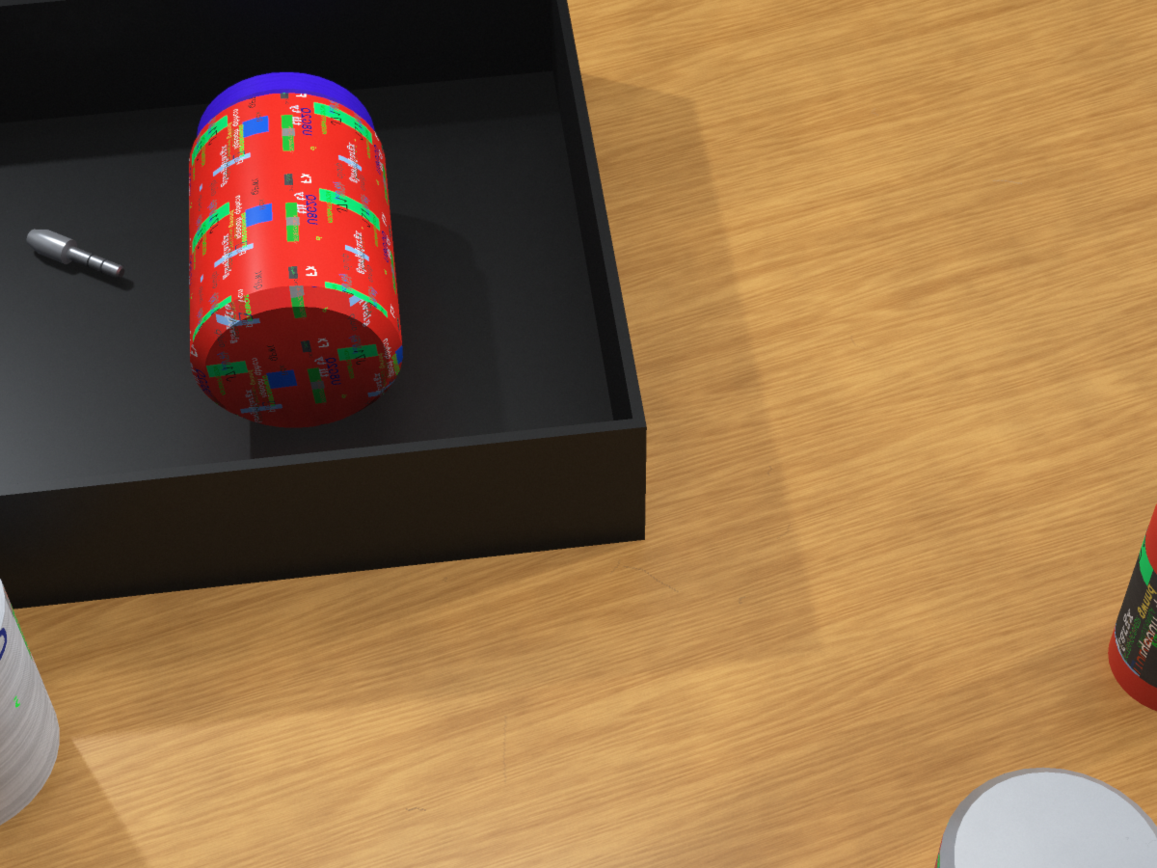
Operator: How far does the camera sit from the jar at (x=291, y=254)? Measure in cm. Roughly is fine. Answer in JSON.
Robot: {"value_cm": 84}
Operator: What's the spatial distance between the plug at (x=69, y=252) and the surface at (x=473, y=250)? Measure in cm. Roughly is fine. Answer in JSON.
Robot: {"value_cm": 19}
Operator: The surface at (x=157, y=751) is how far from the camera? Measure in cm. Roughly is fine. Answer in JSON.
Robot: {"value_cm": 80}
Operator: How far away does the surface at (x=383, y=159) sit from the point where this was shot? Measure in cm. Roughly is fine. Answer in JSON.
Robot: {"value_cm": 93}
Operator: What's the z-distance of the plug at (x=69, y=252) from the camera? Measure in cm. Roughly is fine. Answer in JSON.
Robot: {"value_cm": 95}
